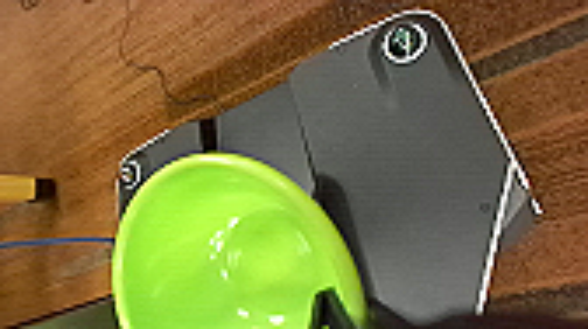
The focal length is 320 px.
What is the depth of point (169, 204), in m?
0.148
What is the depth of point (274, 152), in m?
0.528
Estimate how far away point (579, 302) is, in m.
0.541
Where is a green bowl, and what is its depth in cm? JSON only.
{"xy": [232, 250], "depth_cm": 16.6}
